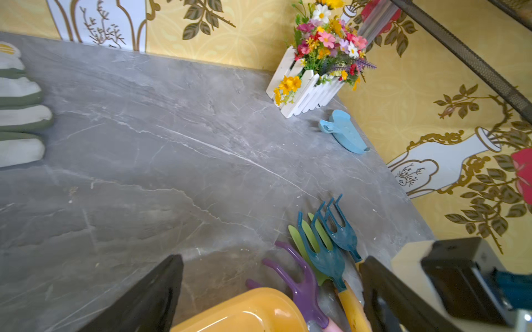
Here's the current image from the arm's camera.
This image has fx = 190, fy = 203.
(1) In the tool frame, what's the up/down move from the current aim to the handle seen at (353, 309), in cm?
Solution: 19.2 cm down.
(2) Tell me which way, left or right, the TCP should go for the handle seen at (353, 309).
Solution: Right.
(3) Along the direction of approach, how far does the handle seen at (353, 309) lie ahead of the tips, in cm?
Solution: Around 7.6 cm.
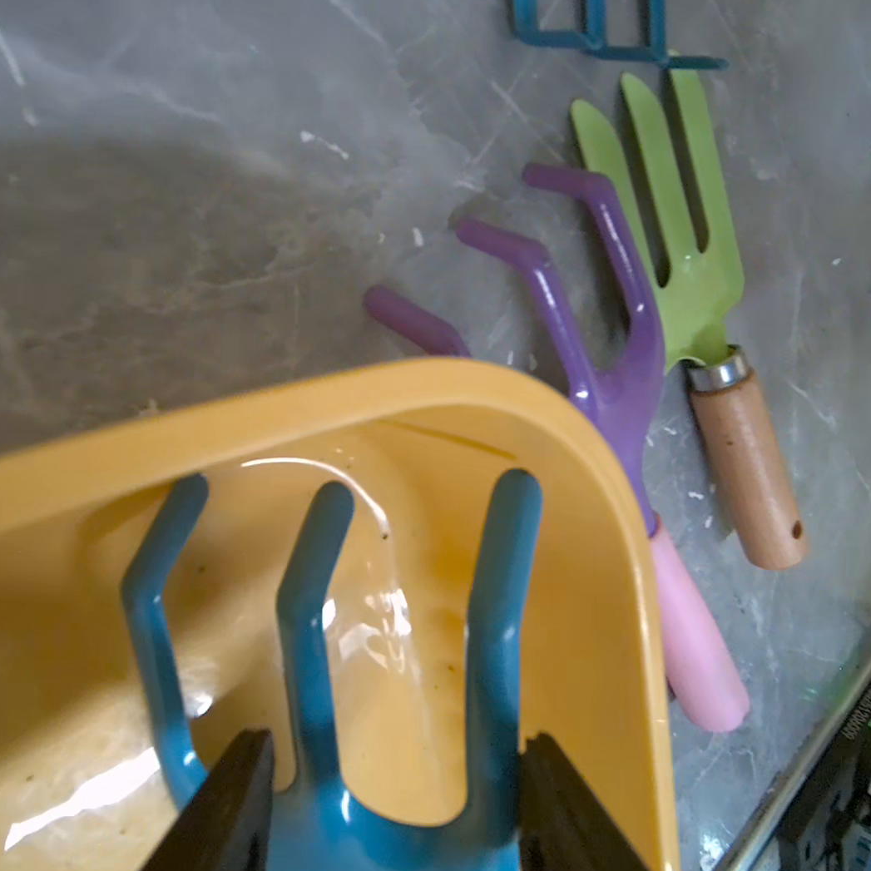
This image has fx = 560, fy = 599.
(4) In the tool frame, what's the up/down move from the current aim to the handle seen at (726, 392), in cm?
Solution: 1.2 cm up.
(5) Tell me which way, left or right, the TCP should go for the handle seen at (726, 392).
Solution: Right.
(6) Along the direction of approach, how far does the green trowel lie ahead of the tips, in cm?
Solution: Around 15.0 cm.
